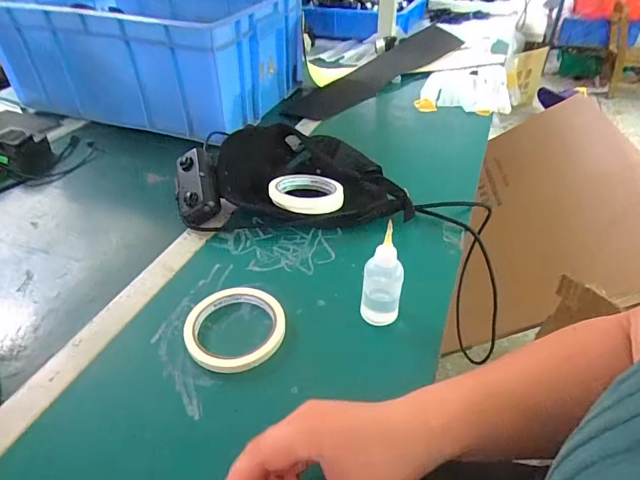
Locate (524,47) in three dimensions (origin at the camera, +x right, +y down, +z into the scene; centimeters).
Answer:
(119.7, -113.0, 248.3)

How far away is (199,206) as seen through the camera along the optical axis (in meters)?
0.537

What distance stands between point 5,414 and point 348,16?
1.159m

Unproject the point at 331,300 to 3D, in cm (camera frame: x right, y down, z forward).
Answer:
(1.3, 6.5, 45.5)

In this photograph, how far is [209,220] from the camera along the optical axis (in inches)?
21.73

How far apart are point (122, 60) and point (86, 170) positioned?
0.192 metres

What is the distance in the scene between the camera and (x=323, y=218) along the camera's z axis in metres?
0.537

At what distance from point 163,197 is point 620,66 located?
8.448 feet

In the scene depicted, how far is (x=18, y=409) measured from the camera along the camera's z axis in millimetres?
358

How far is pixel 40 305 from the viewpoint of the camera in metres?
0.462

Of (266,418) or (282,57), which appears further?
(282,57)

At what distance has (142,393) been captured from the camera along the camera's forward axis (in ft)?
1.211

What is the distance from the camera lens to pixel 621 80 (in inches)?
89.32

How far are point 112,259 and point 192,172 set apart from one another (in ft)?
0.472

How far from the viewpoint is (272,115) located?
34.12 inches

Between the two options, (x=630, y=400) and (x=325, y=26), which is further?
(x=325, y=26)

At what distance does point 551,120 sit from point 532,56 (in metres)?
1.132

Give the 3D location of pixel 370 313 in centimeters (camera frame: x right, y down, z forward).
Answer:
(5.1, 7.4, 42.5)

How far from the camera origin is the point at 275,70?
32.80 inches

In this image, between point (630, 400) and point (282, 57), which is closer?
point (630, 400)

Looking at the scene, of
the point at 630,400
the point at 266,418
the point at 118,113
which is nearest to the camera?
the point at 630,400

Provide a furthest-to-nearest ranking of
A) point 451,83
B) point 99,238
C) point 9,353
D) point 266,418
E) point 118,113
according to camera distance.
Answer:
point 451,83, point 118,113, point 99,238, point 9,353, point 266,418

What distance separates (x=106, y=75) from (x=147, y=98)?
7.8cm
